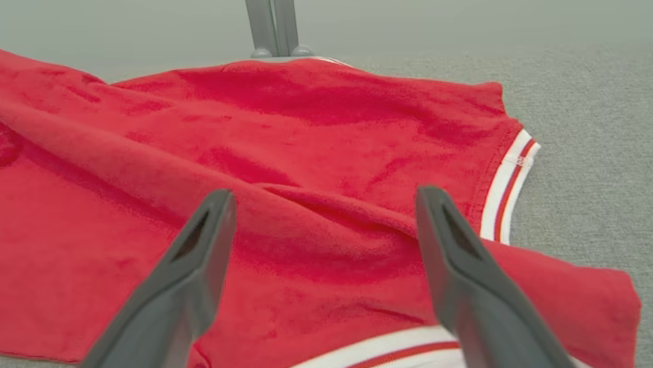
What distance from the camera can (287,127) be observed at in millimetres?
297

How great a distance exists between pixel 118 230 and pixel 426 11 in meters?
0.57

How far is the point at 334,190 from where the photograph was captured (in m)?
0.26

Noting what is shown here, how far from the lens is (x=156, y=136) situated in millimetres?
300

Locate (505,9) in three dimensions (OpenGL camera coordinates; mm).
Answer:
(266, 258, -661)

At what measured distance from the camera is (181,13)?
692 millimetres

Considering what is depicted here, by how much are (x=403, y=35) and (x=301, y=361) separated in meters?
0.61

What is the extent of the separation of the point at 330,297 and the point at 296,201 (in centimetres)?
4.8

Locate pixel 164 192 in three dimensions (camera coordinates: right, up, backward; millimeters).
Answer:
(-88, -5, -240)

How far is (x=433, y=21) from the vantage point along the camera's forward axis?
2.233 feet

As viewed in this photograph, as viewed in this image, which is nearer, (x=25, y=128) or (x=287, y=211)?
(x=287, y=211)

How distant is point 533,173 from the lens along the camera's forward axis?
0.28 m

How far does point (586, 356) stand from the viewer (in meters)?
0.18

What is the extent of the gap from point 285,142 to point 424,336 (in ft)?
0.49

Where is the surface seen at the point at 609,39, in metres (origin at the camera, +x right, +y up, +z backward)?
(0.430, 0.219, -0.682)

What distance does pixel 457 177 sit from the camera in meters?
0.26

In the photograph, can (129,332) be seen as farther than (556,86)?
No

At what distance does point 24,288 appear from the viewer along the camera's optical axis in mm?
227

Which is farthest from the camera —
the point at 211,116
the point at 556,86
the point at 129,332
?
the point at 556,86

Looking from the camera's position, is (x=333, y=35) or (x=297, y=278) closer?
(x=297, y=278)

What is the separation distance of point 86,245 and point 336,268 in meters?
0.14

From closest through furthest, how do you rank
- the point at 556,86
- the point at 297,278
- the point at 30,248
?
the point at 297,278
the point at 30,248
the point at 556,86

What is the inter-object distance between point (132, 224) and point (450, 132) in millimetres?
196
